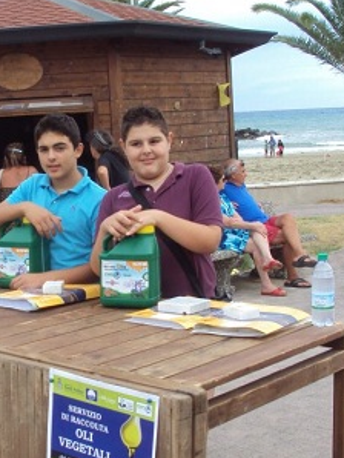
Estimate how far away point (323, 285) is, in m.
3.018
